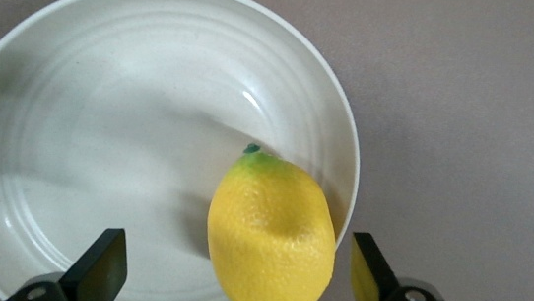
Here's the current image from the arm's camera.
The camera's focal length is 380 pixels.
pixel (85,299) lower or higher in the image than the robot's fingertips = lower
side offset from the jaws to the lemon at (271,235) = 1.4 cm right
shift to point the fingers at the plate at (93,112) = 7.4 cm left, then 5.7 cm up
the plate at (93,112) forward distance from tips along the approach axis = 2.9 cm
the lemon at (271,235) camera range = 16.4 cm
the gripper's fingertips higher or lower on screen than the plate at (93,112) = lower
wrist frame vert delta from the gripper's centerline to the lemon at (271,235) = 0.7 cm up
